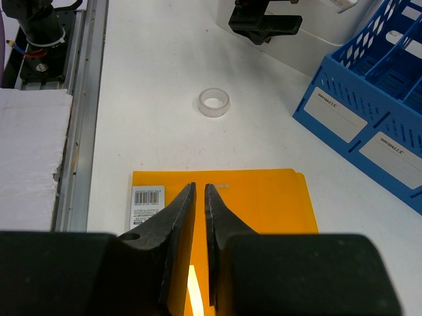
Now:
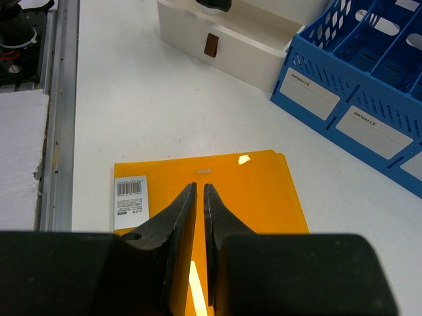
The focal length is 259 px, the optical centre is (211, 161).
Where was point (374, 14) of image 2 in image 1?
[408, 37]
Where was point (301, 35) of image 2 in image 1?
[332, 56]
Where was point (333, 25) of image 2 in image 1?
[363, 45]
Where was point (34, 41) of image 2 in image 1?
[62, 40]
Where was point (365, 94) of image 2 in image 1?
[395, 121]
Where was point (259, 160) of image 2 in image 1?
[278, 179]
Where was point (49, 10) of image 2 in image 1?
[78, 10]
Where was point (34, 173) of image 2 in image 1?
[53, 174]
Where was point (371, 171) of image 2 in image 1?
[393, 199]
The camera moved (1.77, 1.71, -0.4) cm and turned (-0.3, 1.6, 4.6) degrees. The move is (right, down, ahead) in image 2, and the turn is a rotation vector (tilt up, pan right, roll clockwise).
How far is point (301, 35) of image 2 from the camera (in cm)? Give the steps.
Match in image 1: (332, 56)
Lens distortion: small
With the camera's turn undone = (332, 56) rotated by (0.3, -1.6, -4.6) degrees = (315, 47)
Disparity in x = 315 - 301 = 14 px
Pixels from centre = 315 - 211 = 104 px
Depth = (focal length * move right - pixels from centre * move ahead) / disparity = (259 * 1.77 - 104 * (-0.4)) / 14 = (458.43 - (-41.6)) / 14 = 500.03 / 14 = 35.7 cm
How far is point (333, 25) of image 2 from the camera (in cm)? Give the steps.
Match in image 1: (363, 45)
Lens distortion: small
With the camera's turn undone = (363, 45) rotated by (0.3, -1.6, -4.6) degrees = (344, 34)
Disparity in x = 344 - 333 = 11 px
Pixels from centre = 344 - 211 = 133 px
Depth = (focal length * move right - pixels from centre * move ahead) / disparity = (259 * 1.77 - 133 * (-0.4)) / 11 = (458.43 - (-53.2)) / 11 = 511.63 / 11 = 46.5 cm
